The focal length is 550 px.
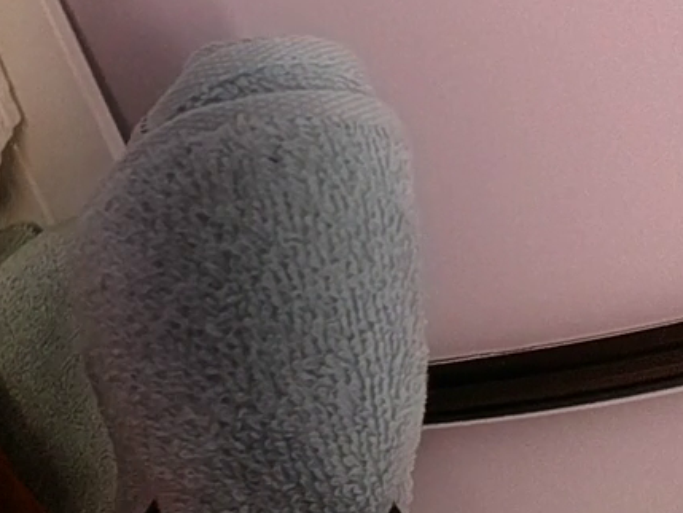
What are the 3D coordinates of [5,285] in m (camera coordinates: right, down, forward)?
(-0.096, 0.009, 0.136)

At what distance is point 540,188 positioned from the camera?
0.24 meters

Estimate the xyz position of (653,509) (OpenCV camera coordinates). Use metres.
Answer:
(0.187, 0.147, 0.264)

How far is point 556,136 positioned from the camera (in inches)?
8.69

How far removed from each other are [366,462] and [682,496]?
0.983 ft

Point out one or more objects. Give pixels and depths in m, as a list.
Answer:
- rolled grey-blue towel (253, 324): 0.068 m

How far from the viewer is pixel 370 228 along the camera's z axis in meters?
0.08

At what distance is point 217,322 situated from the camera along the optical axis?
0.225 ft

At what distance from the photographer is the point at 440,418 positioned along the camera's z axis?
347 millimetres

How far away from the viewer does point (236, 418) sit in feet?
0.22

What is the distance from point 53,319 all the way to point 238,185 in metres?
0.11

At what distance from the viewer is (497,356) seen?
33.7cm

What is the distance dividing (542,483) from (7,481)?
295mm

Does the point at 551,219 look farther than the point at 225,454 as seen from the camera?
Yes

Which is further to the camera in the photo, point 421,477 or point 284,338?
point 421,477

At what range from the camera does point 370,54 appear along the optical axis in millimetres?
201

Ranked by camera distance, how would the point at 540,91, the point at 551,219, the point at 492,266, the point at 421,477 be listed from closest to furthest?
the point at 540,91 < the point at 551,219 < the point at 492,266 < the point at 421,477
